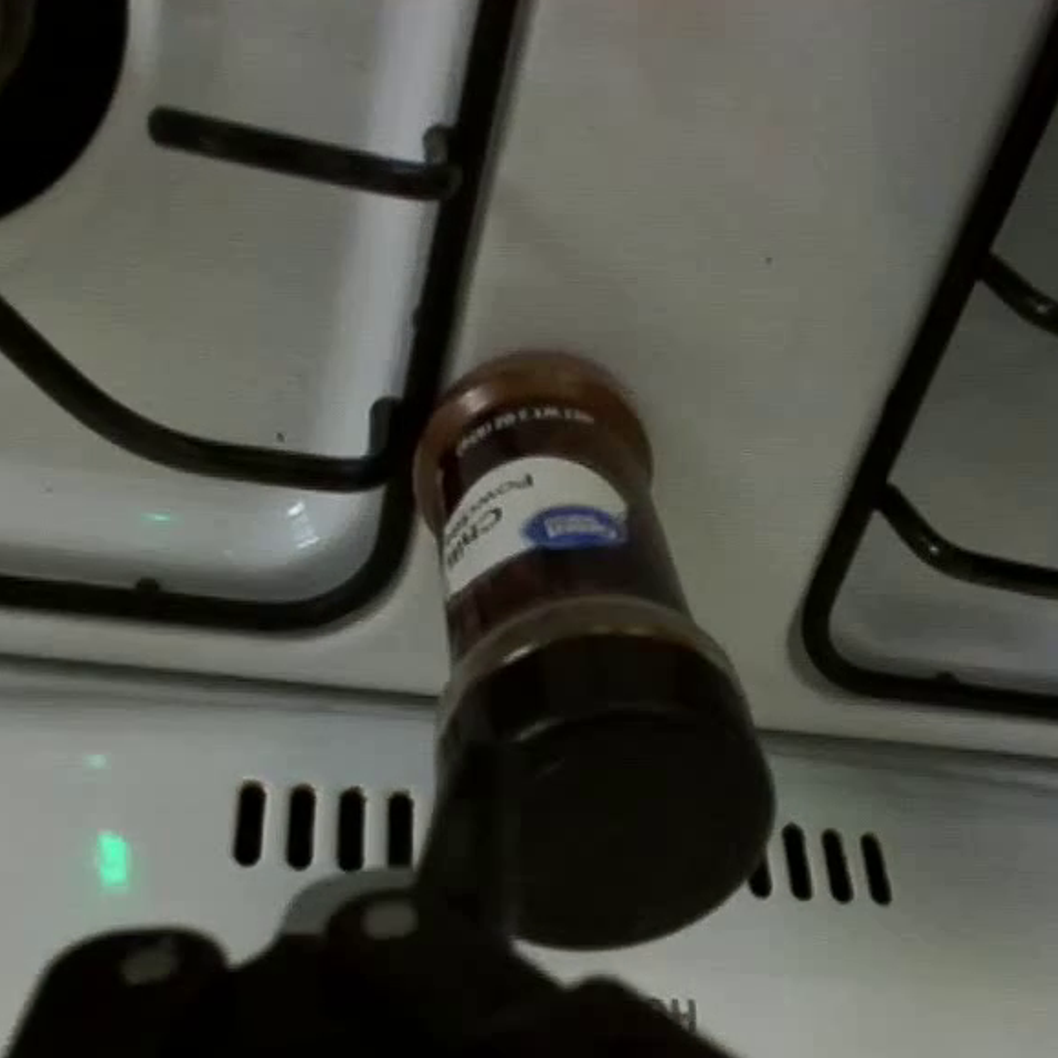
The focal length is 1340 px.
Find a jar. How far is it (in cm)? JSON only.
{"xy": [596, 704], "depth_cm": 18.5}
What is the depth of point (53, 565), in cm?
29.3
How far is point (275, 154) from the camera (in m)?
0.215
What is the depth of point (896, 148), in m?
0.266
